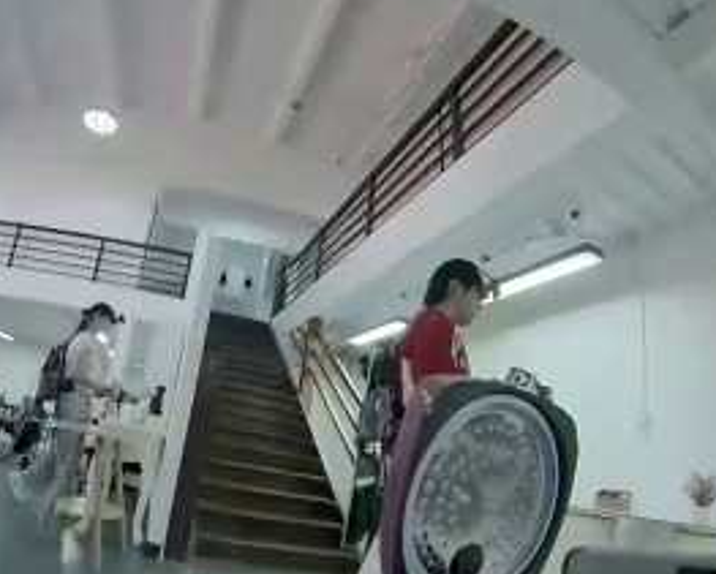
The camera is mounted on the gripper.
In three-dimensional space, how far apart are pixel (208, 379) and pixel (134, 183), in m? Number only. 4.701
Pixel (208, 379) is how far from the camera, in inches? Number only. 89.7
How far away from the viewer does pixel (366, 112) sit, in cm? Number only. 617.5
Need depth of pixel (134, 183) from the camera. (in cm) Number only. 567.5
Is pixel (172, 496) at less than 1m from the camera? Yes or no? No
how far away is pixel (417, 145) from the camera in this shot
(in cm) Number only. 383.1
